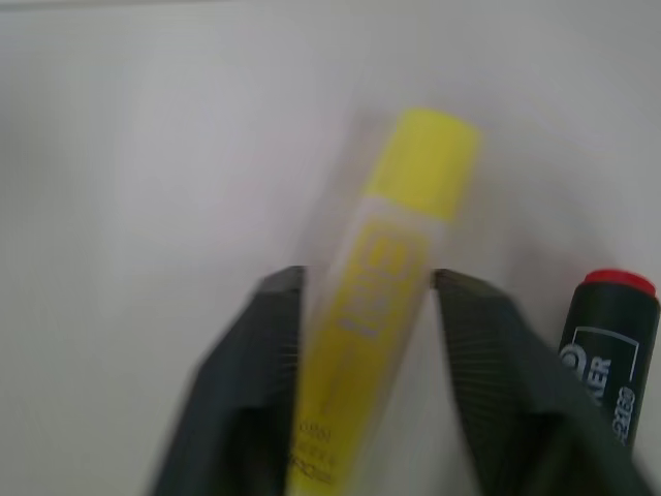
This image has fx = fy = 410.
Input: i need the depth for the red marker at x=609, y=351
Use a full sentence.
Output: In this image, the depth of the red marker at x=609, y=351 is roughly 103 mm.
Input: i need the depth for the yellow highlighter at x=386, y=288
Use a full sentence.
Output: In this image, the depth of the yellow highlighter at x=386, y=288 is roughly 95 mm.
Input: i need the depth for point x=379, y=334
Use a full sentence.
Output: In this image, the depth of point x=379, y=334 is roughly 93 mm.
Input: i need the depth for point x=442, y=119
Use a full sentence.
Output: In this image, the depth of point x=442, y=119 is roughly 114 mm.
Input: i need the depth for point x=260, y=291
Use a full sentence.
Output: In this image, the depth of point x=260, y=291 is roughly 84 mm.
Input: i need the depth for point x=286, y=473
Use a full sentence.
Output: In this image, the depth of point x=286, y=473 is roughly 69 mm.
